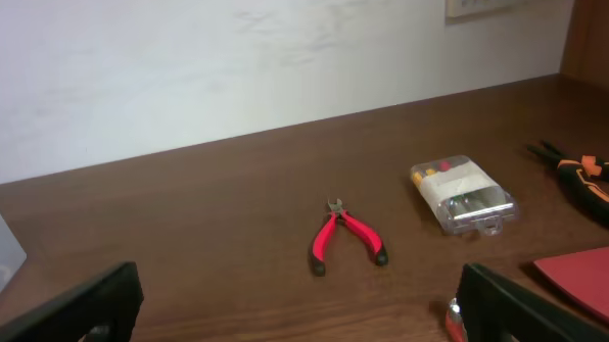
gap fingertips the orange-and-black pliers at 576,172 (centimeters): 39.3
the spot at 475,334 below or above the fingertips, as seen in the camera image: below
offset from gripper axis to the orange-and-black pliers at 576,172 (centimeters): right by 29.8, down by 8.8
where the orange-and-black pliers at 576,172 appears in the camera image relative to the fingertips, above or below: above
